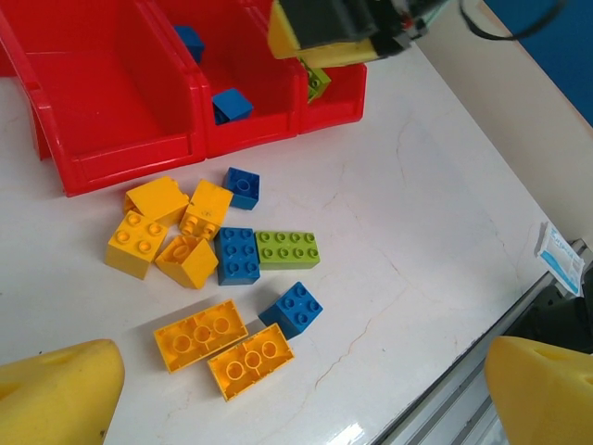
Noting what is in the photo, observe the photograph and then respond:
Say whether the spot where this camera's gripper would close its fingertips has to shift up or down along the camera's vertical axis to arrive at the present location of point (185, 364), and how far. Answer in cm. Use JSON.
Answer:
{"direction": "down", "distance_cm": 6.3}

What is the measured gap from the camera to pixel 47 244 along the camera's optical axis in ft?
0.876

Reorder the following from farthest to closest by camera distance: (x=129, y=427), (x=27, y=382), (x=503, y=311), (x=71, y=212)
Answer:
(x=503, y=311) > (x=71, y=212) > (x=129, y=427) > (x=27, y=382)

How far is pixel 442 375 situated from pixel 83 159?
39.5 cm

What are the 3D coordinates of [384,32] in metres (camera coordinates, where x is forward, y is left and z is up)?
(0.286, -0.070, 0.149)

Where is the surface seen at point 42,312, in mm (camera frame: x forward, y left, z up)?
(246, 174, -62)

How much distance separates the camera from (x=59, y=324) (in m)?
0.247

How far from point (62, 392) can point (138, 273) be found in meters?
0.216

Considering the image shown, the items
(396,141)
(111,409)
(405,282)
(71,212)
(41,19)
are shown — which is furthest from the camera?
(396,141)

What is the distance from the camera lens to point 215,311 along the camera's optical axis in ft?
0.927

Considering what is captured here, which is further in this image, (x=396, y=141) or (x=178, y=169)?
(x=396, y=141)

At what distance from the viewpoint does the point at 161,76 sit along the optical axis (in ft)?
1.075

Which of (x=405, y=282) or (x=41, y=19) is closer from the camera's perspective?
(x=41, y=19)

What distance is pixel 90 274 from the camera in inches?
10.65

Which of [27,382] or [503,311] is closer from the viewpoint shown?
[27,382]

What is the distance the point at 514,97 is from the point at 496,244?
358 mm

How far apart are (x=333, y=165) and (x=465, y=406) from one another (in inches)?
11.94

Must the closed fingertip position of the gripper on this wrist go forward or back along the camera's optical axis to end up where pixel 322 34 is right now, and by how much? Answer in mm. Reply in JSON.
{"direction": "forward", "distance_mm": 131}

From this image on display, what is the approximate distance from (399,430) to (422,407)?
0.038m

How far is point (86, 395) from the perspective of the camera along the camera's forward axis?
0.081 meters

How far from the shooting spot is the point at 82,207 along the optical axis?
0.292 metres

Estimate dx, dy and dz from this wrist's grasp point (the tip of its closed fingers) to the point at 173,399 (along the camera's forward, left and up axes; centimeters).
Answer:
(16.3, 8.9, -9.1)

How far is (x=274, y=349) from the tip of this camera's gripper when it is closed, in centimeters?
20.2

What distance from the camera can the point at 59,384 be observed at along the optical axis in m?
0.072

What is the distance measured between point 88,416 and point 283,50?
0.238 m

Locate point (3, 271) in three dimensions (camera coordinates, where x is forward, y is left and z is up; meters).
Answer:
(0.247, 0.201, -0.034)

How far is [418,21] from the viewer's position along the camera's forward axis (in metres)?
0.261
